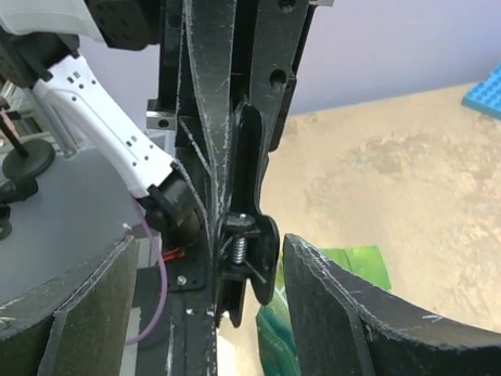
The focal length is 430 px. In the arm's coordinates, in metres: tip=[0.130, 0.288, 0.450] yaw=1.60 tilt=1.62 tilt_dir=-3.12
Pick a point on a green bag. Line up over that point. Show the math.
Green bag: at (362, 261)
Going straight down, the gripper lands at: (216, 266)
Offset right in the image ≈ 0.097 m
Offset up in the image ≈ 0.149 m
Image right, in the arm's axes = (cos(yaw), sin(yaw)) = (cos(1.60), sin(1.60)) = (-0.029, 1.000)
Image up, in the arm's axes = (-sin(yaw), cos(yaw)) = (-1.000, -0.029)
Move = offset right × image right + offset up × image up = 0.097 × (-0.029, 1.000) + 0.149 × (-1.000, -0.029) = (-0.152, 0.093) m
Target = tip + move = (0.130, 0.288) + (-0.152, 0.093) = (-0.022, 0.381) m
Length of the move = √((-0.152)² + 0.093²) = 0.178 m
Already lined up (within 0.02 m)? 0.178 ≥ 0.02, so no
